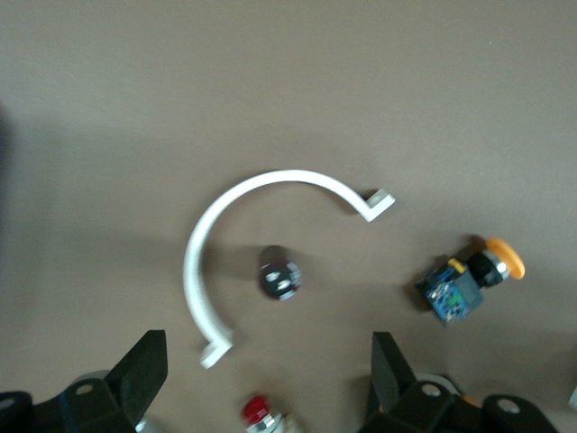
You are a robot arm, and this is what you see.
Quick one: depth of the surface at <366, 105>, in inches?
10.9 in
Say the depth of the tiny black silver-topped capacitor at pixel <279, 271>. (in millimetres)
246 mm
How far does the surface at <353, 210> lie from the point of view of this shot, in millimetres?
291 mm
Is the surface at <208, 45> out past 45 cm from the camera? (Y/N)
N
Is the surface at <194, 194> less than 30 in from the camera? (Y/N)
Y
